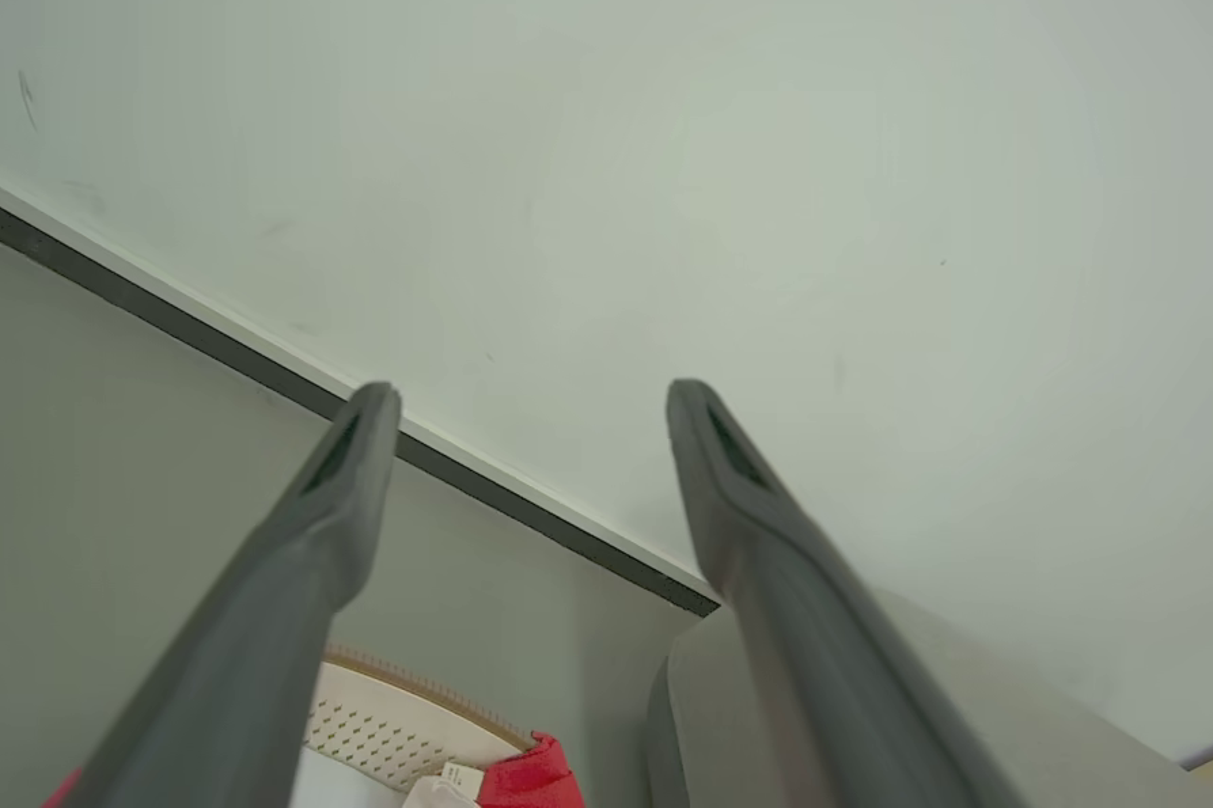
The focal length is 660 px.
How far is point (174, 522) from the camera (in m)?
0.613
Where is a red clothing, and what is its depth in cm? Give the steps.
Pixel: (530, 773)
Opposite edges: (484, 769), (571, 769)
Span in pixels = 571 - 484 = 87 px
Actual span ≈ 6.5 cm
Depth = focal length × actual span / span in pixels = 660 × 6.5 / 87 = 49.3 cm
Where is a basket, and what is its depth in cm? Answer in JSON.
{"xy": [381, 720], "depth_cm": 48.7}
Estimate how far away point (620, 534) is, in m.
0.935
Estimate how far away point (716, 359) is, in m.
0.782
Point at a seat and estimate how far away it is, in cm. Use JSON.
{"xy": [694, 700], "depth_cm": 66.6}
